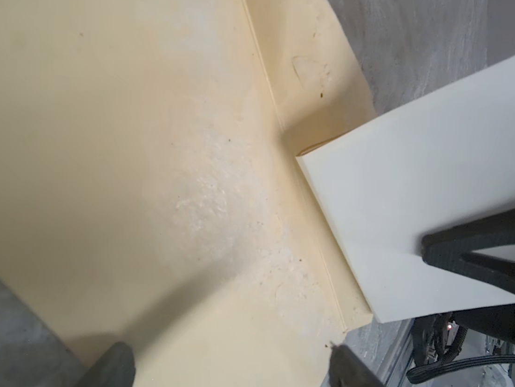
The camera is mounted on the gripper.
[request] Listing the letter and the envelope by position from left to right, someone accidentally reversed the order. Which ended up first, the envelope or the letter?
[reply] the letter
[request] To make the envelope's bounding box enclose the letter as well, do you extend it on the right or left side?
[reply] right
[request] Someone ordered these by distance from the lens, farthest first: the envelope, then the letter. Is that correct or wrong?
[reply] wrong
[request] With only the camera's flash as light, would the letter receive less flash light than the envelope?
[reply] yes
